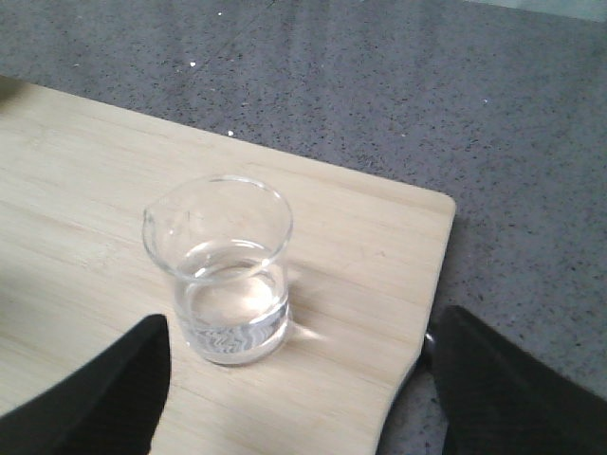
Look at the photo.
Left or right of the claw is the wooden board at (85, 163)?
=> left
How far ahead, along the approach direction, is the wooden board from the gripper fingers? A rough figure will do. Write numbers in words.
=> seventeen centimetres
